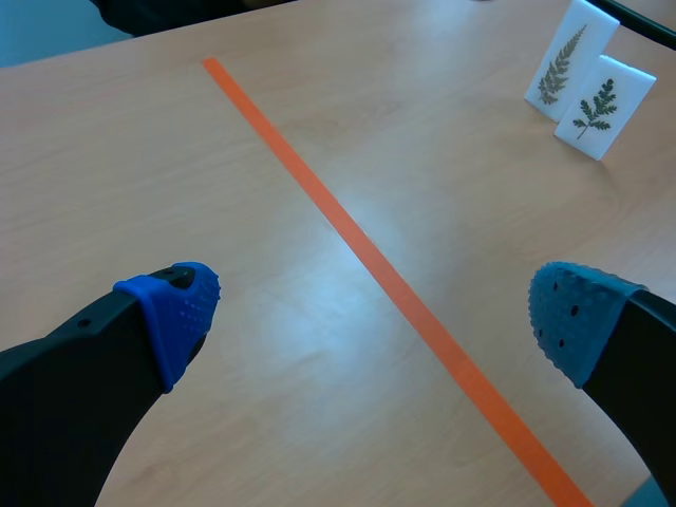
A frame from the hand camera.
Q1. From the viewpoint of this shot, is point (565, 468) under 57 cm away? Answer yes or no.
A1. Yes

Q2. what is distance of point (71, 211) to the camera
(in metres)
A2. Point (71, 211) sits about 0.355 m away.

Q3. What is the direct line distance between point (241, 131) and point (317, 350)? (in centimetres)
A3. Around 24.5 cm, point to point.

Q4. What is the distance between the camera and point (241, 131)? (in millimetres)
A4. It's roughly 419 mm from the lens.

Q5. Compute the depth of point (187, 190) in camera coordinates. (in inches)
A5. Point (187, 190) sits about 14.7 in away.

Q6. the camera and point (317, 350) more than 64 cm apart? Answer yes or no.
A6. No

